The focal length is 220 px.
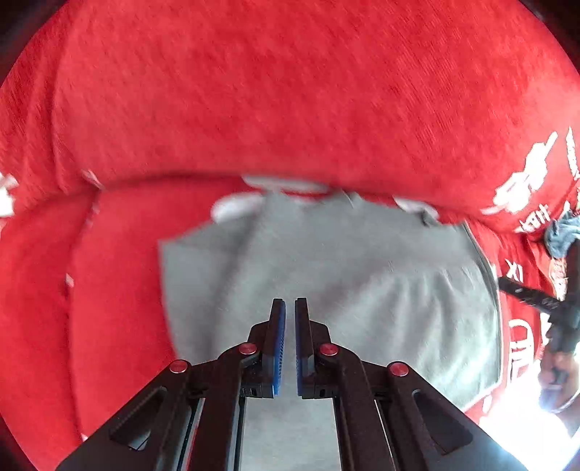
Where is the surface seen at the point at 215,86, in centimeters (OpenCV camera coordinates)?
(-4.2, -9.2, 9.8)

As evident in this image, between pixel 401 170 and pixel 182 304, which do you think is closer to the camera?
pixel 182 304

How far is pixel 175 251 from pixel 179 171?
0.251ft

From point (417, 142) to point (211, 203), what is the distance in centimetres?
19.2

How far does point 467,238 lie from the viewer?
27.0 centimetres

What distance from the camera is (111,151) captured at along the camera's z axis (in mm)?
128

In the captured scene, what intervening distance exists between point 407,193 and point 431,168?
2.25 inches

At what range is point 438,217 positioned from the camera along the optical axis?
29.4 cm

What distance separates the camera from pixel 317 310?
164mm

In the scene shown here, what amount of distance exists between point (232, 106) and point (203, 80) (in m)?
0.03

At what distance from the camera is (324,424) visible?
13.3 centimetres

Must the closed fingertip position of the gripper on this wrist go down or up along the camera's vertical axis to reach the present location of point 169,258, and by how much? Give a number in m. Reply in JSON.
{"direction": "up", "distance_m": 0.025}

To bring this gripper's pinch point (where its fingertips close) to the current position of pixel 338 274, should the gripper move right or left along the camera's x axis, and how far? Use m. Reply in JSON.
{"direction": "right", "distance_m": 0.041}

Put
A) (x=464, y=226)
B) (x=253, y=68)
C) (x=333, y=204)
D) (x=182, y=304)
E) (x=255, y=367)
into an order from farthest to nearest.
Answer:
(x=464, y=226), (x=333, y=204), (x=182, y=304), (x=253, y=68), (x=255, y=367)

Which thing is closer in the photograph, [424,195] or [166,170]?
[166,170]

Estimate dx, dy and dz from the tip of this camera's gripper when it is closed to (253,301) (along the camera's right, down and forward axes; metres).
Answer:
(-0.026, 0.004, 0.023)

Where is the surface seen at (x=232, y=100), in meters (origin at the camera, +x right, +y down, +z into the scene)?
(-0.034, -0.087, 0.110)

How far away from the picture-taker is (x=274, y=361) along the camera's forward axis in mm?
70

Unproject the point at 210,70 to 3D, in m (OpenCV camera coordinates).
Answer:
(-0.044, -0.097, 0.088)

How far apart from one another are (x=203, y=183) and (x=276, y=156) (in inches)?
3.51

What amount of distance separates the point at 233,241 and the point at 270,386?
0.14 m

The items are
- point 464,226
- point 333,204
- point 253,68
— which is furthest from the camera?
point 464,226

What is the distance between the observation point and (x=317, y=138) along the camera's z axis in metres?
0.15

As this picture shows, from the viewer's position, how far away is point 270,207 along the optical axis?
20.2 centimetres

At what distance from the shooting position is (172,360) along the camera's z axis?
0.14 metres

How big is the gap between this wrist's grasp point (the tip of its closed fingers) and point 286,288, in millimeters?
36

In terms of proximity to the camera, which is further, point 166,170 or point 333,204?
point 333,204
